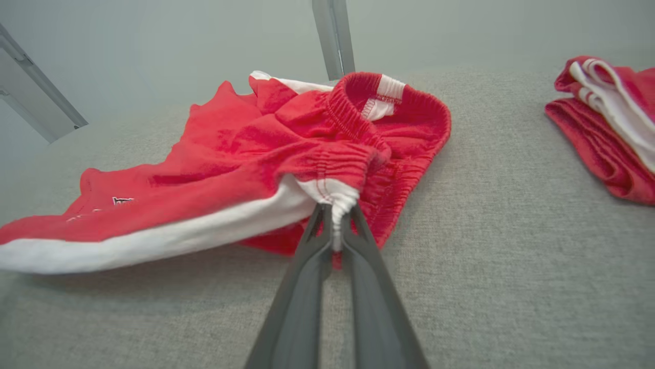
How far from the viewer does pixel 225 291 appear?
145 mm

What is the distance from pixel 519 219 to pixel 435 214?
0.141 ft

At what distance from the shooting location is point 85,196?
9.14 inches

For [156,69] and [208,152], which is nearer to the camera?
[208,152]

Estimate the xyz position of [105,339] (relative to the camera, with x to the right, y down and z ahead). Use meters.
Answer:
(-0.131, 0.091, 0.141)

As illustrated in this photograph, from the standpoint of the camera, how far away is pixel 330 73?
2.120ft

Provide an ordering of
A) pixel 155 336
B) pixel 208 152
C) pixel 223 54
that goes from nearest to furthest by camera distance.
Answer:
1. pixel 155 336
2. pixel 208 152
3. pixel 223 54

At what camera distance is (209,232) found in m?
0.128

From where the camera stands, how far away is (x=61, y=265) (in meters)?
0.145

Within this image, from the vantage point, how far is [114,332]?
14.3cm

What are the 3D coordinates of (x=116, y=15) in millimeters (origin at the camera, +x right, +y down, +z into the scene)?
(-552, -442, 623)

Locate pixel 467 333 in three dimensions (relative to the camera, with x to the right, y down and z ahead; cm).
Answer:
(6.0, 6.5, 10.8)

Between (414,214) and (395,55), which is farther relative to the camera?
(395,55)

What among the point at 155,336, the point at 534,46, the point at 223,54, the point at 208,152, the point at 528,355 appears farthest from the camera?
the point at 223,54

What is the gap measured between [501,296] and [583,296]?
34 millimetres

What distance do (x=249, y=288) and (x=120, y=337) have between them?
0.081 m

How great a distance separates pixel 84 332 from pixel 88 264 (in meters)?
0.047

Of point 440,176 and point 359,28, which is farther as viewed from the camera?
point 359,28

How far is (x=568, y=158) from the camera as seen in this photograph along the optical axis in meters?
0.158

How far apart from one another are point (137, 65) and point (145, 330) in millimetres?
858

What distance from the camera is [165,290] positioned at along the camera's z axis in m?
0.153

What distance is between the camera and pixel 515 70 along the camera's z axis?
10.08 inches
